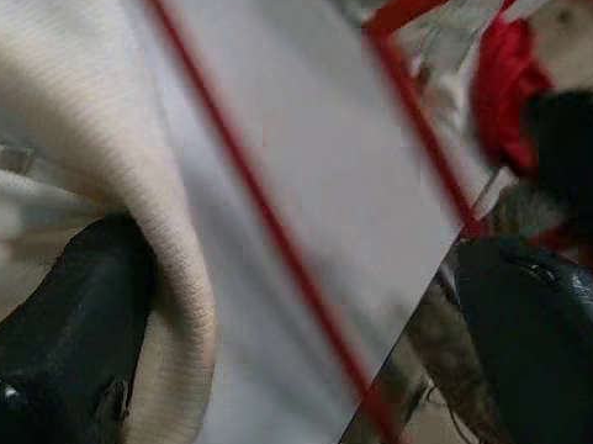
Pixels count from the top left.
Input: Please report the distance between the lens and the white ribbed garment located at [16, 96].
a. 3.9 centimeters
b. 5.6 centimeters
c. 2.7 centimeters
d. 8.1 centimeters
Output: d. 8.1 centimeters
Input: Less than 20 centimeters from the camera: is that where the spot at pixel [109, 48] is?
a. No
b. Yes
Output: b. Yes
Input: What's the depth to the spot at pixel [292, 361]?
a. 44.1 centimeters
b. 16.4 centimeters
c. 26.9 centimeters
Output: b. 16.4 centimeters
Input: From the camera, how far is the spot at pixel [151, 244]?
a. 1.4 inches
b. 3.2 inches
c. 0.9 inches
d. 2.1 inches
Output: b. 3.2 inches
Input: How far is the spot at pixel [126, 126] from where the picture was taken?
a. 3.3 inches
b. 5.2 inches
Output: a. 3.3 inches
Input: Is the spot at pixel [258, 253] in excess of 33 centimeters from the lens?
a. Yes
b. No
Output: b. No
